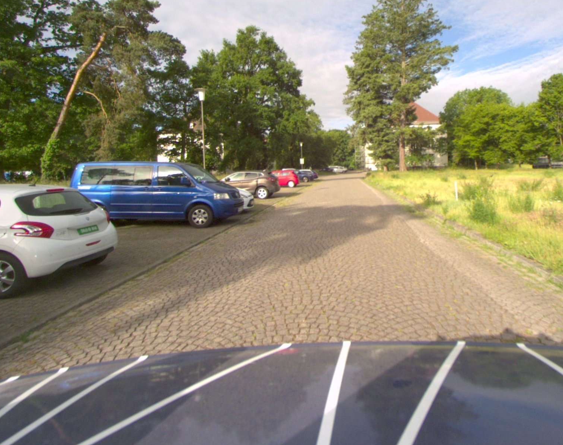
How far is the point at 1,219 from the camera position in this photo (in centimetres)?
541

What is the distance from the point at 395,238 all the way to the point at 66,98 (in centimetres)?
4249

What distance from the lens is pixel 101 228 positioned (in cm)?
645

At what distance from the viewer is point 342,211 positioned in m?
12.5

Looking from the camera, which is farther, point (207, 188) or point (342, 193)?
point (342, 193)

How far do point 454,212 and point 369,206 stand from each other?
4.72m

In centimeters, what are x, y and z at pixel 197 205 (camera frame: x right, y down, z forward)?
(-221, -52, 1022)

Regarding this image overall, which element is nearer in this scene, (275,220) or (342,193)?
(275,220)

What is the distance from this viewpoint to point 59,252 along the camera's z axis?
566cm

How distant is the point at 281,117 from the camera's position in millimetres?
67843

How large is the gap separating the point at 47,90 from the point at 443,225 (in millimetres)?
39910

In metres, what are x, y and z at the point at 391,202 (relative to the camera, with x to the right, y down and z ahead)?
(5.27, -0.89, 15.33)

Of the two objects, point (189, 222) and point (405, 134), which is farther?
point (405, 134)

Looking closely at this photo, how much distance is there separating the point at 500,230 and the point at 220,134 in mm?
46726

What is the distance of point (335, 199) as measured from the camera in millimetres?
17166

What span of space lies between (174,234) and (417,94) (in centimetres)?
4469

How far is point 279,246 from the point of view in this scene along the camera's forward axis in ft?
25.1

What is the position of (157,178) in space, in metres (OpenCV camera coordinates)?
(-3.39, -1.31, 10.51)

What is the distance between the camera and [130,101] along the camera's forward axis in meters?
37.1

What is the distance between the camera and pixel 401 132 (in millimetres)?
43073

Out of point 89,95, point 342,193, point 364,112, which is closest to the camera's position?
point 342,193

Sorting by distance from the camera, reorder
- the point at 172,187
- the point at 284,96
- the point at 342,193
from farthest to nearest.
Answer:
1. the point at 284,96
2. the point at 342,193
3. the point at 172,187

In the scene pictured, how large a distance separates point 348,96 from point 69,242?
171 ft
